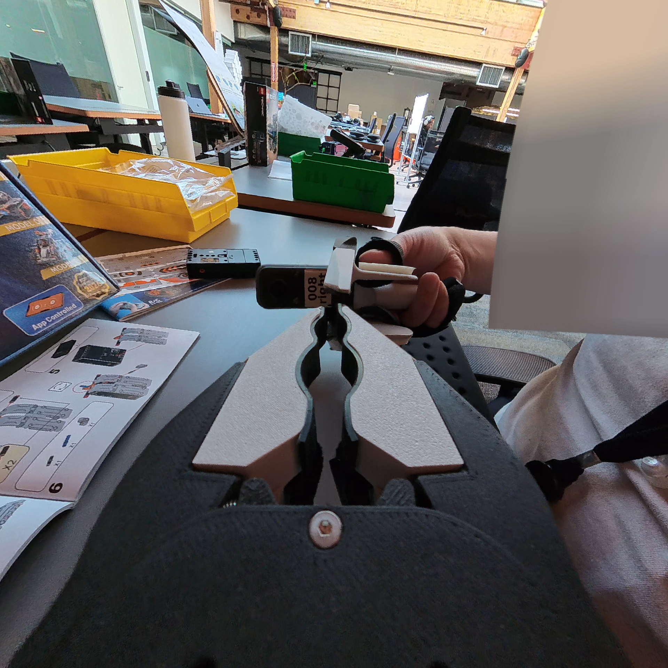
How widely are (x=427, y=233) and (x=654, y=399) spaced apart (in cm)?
20.0

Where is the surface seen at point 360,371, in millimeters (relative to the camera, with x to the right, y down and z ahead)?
(9, 12, 91)

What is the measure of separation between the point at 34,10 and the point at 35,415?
6214mm

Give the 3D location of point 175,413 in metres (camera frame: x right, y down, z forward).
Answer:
(-0.137, 0.069, 0.242)

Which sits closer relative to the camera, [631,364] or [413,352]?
[631,364]

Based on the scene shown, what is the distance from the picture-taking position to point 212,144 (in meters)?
4.143

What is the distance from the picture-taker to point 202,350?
1.006ft

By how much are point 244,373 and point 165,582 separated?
54 mm

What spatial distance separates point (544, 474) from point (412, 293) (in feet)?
0.601

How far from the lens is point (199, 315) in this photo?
1.163 ft

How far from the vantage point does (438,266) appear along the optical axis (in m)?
0.254

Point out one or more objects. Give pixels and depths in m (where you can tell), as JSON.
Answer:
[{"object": "grey table", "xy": [253, 231], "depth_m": 0.613}, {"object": "green bin", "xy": [341, 186], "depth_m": 0.770}, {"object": "yellow bin", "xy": [123, 197], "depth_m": 0.474}, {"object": "clear plastic bag", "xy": [170, 173]}]

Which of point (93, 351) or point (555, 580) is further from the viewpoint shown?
point (93, 351)

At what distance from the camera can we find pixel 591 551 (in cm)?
19.4

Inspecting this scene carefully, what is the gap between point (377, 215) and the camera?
0.788 meters

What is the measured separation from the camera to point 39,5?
11.431ft

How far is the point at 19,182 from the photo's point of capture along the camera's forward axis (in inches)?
10.36

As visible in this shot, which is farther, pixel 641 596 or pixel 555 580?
pixel 641 596
